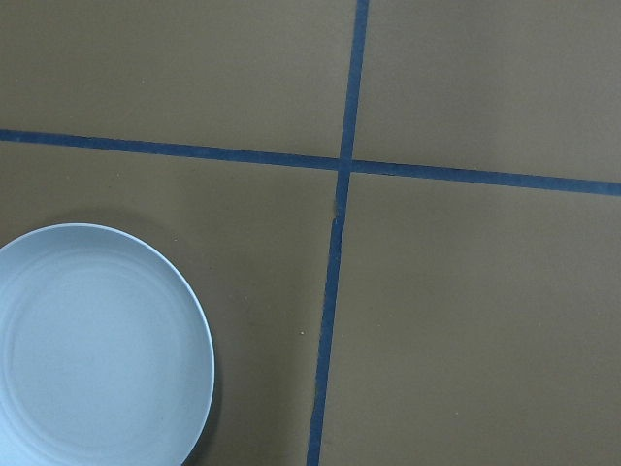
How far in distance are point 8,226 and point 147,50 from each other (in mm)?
199

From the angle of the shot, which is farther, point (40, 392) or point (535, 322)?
point (40, 392)

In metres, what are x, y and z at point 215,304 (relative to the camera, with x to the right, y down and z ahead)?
(-0.081, 0.062, 0.381)

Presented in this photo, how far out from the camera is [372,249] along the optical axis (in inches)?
14.60

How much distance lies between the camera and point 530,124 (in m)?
0.363

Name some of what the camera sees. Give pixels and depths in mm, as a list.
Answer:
- blue plate (93,349): 384 mm

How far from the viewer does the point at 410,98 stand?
14.61 inches

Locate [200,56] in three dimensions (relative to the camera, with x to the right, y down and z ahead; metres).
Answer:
(-0.096, -0.151, 0.387)

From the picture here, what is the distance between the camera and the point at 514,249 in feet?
1.187

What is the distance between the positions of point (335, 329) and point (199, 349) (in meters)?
0.112

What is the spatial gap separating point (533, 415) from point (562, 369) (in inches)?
1.70

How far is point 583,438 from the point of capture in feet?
1.161

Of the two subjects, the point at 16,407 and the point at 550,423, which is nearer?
the point at 550,423

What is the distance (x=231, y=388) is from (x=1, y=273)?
21.6 centimetres

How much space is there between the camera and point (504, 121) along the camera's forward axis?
36.5 centimetres

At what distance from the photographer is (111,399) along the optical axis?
0.381 meters

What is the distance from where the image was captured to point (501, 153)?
1.195ft
